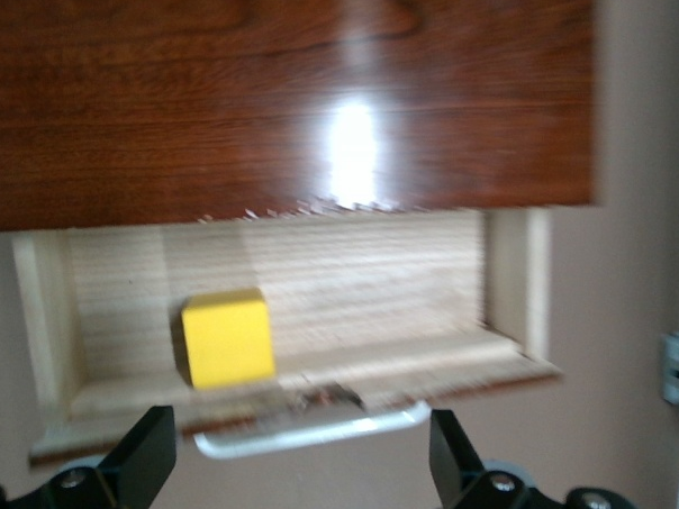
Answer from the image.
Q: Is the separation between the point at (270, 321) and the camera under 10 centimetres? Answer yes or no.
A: No
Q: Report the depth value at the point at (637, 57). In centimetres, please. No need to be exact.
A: 51 centimetres
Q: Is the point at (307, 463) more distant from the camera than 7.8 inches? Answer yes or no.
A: Yes
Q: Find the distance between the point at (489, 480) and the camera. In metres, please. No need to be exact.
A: 0.10 metres
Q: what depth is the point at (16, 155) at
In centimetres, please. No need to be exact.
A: 19 centimetres
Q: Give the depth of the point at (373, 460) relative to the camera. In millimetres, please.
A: 470 millimetres
